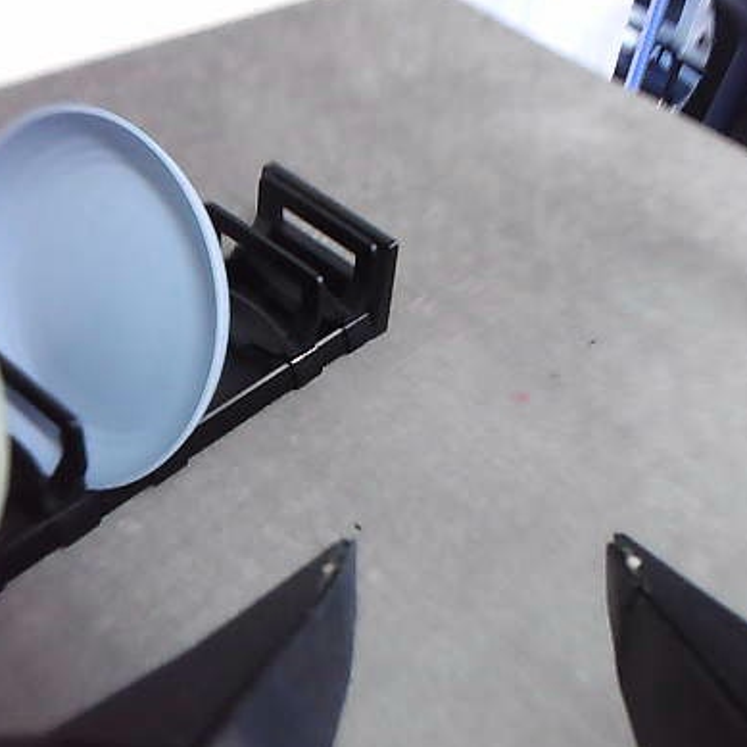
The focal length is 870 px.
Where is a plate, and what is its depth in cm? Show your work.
Location: (81, 244)
Endpoints: (0, 134), (199, 420)
Apparent size = √((199 - 0)² + (420 - 134)²) = 348 px
Actual size ≈ 18.3 cm
Depth = focal length × actual size / apparent size = 870 × 18.3 / 348 = 45.8 cm
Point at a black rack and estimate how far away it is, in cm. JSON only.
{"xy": [321, 321], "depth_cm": 59.3}
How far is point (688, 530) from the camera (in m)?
0.556
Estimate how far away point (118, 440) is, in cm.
47.7
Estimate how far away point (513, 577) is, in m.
0.506
